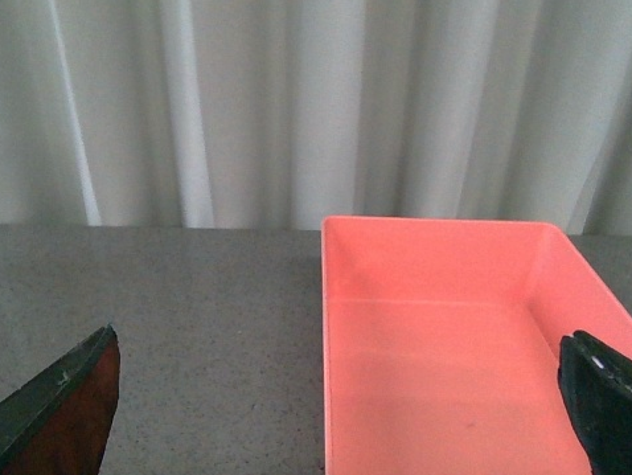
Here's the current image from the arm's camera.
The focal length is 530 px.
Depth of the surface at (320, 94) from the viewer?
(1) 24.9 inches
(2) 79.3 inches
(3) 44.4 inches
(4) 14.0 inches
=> (1)
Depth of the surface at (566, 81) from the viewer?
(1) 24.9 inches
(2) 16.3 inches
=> (1)
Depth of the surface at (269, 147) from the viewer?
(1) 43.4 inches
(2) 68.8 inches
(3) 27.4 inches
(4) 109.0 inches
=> (3)
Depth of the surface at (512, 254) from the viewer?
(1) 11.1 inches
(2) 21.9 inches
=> (2)
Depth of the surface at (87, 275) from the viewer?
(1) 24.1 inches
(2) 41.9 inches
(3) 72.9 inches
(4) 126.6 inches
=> (1)
